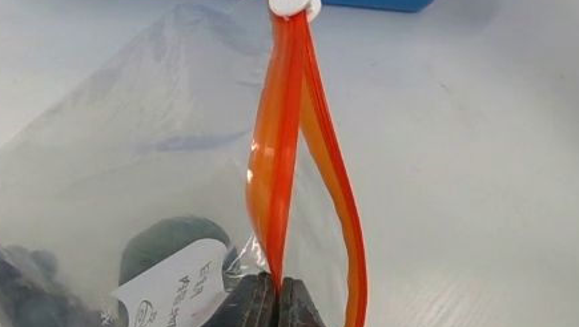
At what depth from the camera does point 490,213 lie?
1.489ft

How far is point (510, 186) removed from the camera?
47.2cm

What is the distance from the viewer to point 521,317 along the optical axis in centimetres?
41.5

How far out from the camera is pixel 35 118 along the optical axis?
0.39m

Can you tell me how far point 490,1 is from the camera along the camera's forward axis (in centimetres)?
58.3

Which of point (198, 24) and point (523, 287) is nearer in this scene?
point (523, 287)

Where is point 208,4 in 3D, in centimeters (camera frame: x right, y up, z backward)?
(-6.5, 12.7, -48.0)

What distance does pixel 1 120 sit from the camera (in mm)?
385

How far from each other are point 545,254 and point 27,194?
0.38 meters

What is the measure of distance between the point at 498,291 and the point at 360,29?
0.25 metres

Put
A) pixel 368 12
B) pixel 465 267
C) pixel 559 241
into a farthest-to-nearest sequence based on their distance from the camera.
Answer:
pixel 368 12 > pixel 559 241 > pixel 465 267

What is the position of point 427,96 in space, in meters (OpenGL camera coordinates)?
(0.118, 0.056, -0.497)

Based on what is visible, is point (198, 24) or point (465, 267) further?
point (198, 24)

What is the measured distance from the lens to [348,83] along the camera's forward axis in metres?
0.48

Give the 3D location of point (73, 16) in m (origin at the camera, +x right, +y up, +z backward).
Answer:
(-0.159, 0.108, -0.441)

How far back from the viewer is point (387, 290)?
397 millimetres

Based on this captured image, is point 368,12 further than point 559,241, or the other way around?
point 368,12

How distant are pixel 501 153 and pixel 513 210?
0.175 feet

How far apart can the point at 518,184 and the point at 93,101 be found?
339mm

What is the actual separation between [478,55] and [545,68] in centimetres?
7.2

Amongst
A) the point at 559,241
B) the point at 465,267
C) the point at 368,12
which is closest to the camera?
the point at 465,267

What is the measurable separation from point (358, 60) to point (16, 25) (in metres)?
0.26

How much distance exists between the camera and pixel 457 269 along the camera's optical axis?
0.42 metres
